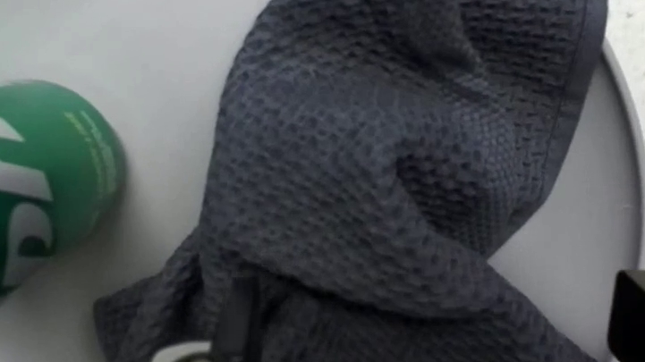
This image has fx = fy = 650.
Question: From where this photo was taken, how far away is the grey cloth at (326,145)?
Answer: 185 millimeters

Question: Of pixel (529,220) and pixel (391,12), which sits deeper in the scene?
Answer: pixel (529,220)

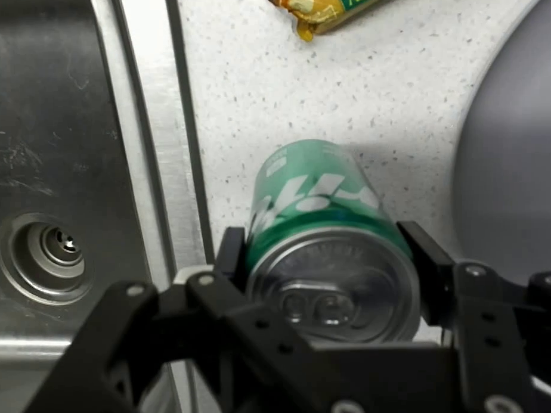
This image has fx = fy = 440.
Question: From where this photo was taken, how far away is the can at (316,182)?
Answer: 159 millimeters

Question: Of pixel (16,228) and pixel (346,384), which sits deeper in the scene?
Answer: pixel (16,228)

